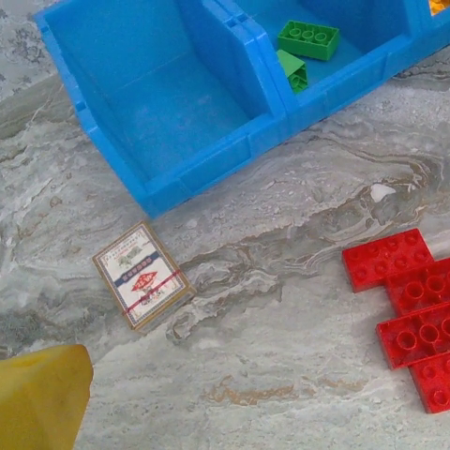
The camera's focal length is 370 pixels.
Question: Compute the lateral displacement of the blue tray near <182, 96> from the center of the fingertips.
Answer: 107 mm left

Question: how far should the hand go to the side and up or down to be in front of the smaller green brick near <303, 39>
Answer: 35 mm right and 83 mm up

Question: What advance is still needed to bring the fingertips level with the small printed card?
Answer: 190 mm

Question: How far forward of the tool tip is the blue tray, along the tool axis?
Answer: 392 mm

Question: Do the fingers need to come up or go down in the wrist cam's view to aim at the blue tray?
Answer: up

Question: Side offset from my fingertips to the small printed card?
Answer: 104 mm left

